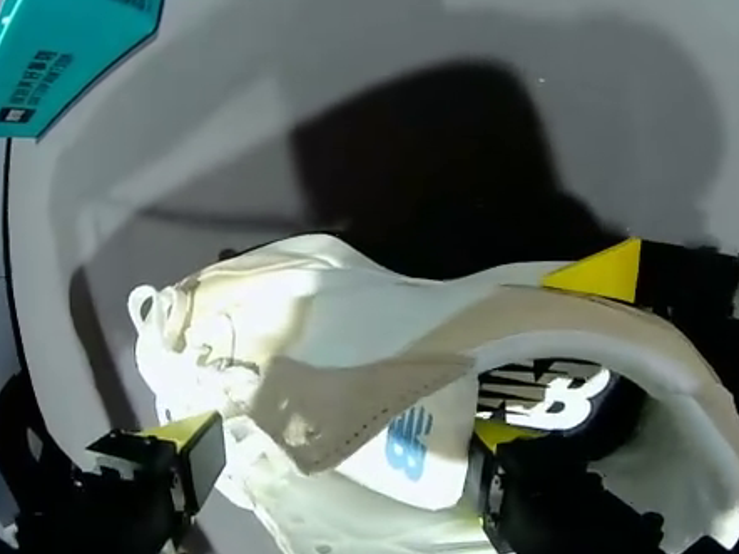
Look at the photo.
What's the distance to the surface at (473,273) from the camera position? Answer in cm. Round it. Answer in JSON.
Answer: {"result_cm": 16}
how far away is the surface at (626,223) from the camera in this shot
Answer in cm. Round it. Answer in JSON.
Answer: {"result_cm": 13}
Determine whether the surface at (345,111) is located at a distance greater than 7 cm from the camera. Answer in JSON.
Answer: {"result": true}
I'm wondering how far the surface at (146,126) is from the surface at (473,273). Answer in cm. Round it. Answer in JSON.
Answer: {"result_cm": 27}
